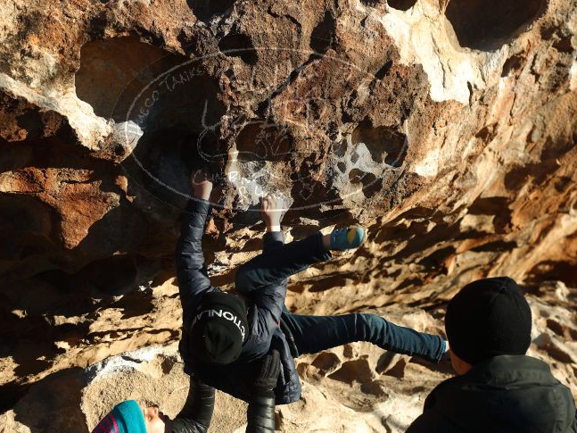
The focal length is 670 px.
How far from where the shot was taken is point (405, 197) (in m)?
2.74

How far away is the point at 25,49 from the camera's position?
6.43 ft

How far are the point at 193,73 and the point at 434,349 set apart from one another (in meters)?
1.37

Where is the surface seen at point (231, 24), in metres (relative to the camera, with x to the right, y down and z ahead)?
(-0.18, -0.62, 2.15)

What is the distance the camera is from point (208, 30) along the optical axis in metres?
2.15

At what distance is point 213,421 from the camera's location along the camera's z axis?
2658 mm

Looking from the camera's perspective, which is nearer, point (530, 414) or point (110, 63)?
point (530, 414)

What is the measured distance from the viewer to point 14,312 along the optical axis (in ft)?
8.69

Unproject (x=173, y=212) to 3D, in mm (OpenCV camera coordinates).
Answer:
(-421, -13, 2430)

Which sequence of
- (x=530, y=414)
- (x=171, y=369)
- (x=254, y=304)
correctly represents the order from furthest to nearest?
1. (x=171, y=369)
2. (x=254, y=304)
3. (x=530, y=414)

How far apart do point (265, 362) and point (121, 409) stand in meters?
0.50

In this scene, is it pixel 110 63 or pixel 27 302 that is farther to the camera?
pixel 27 302

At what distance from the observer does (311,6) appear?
2.25m

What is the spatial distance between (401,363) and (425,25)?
5.45ft

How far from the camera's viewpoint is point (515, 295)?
1.63 meters

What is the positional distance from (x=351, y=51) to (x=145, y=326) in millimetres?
1555

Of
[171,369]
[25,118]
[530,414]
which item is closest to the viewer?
[530,414]

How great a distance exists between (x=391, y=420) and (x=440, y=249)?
113cm

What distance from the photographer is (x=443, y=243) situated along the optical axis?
3603 mm

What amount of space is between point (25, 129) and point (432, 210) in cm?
182

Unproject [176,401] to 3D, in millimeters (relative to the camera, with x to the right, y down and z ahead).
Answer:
(-471, 774, 2775)

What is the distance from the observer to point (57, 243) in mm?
2357

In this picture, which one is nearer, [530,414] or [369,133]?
[530,414]
